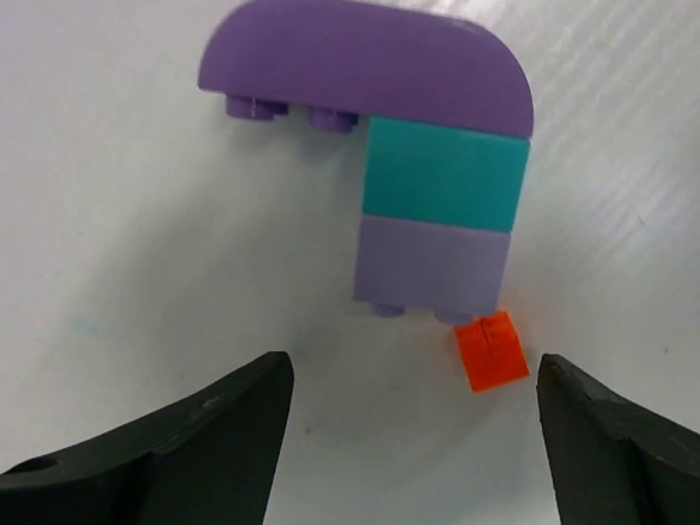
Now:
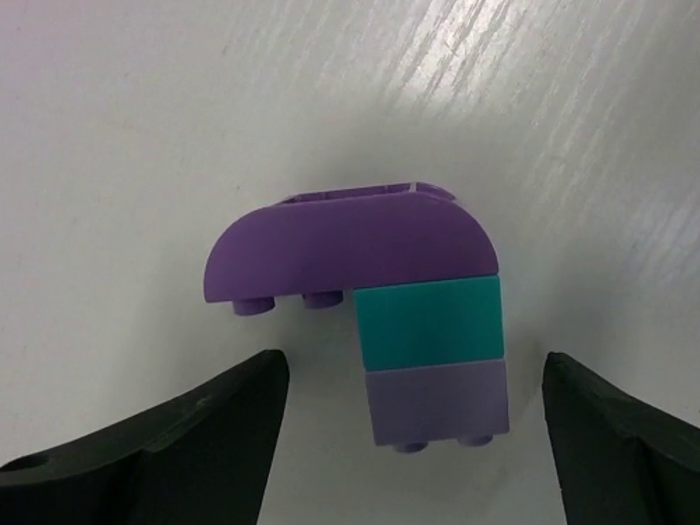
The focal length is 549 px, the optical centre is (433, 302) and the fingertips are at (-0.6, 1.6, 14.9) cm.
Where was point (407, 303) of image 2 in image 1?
[425, 146]
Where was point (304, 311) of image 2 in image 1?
[307, 132]
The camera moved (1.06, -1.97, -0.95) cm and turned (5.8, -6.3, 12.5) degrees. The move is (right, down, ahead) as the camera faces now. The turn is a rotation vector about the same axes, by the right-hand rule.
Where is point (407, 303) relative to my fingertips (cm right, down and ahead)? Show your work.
Match in image 1: (425, 146)
Lens distortion: small
Without the rotation = (425, 146) rotated by (-5.8, 6.3, -12.5) degrees = (458, 203)
Shift in y = 203 − 303 = -100 px
Pixels from centre = 203 − 302 = -99 px
Depth = (focal length × move down − pixels from centre × move ahead) ÷ shift = (549 × (-1.97) − (-99) × (-0.95)) ÷ (-100) = (-1081.53 − 94.05) ÷ (-100) = -1175.58 ÷ (-100) = 11.8 cm
Right of the camera = (x − centre x) × depth ÷ focal length = (407 − 433) × 11.8 ÷ 549 = -0.6 cm
Down from the camera = (y − centre y) × depth ÷ focal length = (303 − 302) × 11.8 ÷ 549 = 0.0 cm
Offset = (right, down, depth) − fingertips = (-0.6, 0.0, 11.8) − (-0.6, 1.6, 14.9) = (0.0, -1.6, -3.1) cm
Would the fingertips close on that exact spot? no
